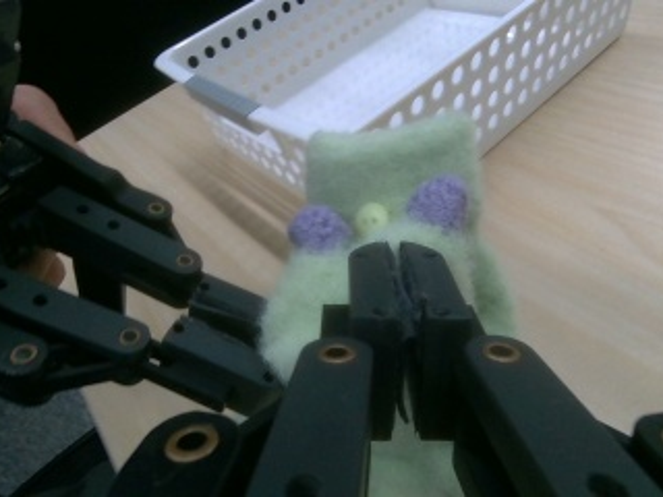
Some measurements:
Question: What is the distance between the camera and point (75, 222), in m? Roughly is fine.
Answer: Roughly 0.13 m.

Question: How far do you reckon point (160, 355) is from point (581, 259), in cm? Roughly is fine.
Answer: roughly 19 cm

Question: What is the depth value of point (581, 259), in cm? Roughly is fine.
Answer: The depth is 21 cm.

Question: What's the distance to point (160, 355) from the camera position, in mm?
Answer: About 122 mm from the camera.

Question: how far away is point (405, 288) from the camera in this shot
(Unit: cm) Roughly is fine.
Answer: It's about 9 cm away.

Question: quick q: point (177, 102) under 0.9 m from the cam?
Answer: Yes

